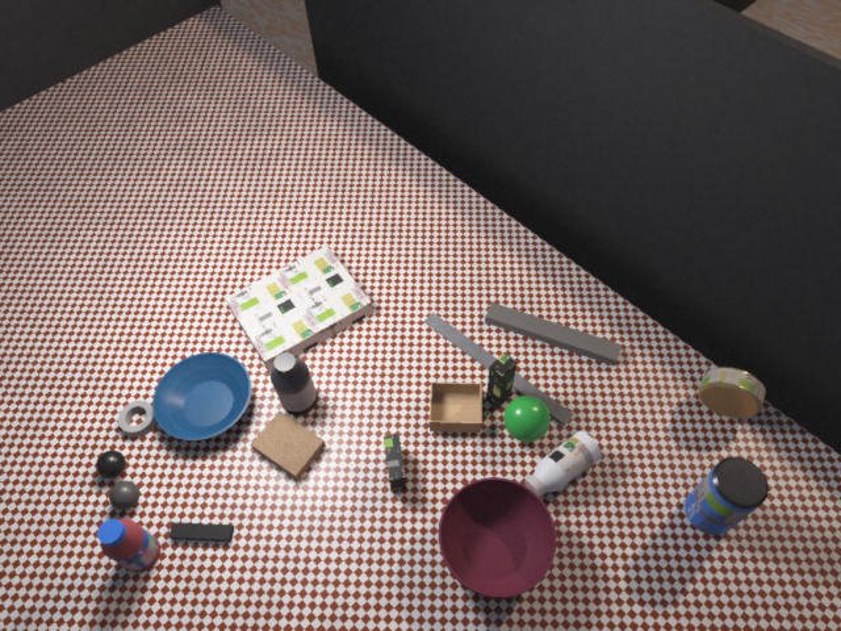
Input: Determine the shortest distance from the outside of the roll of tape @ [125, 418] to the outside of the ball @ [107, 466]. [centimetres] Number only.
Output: 3.2
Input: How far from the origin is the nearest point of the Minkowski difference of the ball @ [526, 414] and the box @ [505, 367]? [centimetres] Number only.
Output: 1.6
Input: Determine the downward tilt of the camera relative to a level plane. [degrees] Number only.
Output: 56
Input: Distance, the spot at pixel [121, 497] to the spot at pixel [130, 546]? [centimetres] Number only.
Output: 10.1
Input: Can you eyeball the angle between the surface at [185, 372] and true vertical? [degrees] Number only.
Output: 46
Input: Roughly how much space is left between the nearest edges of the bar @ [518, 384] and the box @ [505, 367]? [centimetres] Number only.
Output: 1.2
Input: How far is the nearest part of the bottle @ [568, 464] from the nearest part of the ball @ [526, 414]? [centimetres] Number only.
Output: 2.5
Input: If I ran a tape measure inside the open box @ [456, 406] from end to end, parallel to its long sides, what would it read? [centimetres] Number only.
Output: 7.3
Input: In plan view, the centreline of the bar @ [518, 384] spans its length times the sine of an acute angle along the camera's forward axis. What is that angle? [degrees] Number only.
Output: 42
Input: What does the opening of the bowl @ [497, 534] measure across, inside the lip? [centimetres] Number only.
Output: 14.5
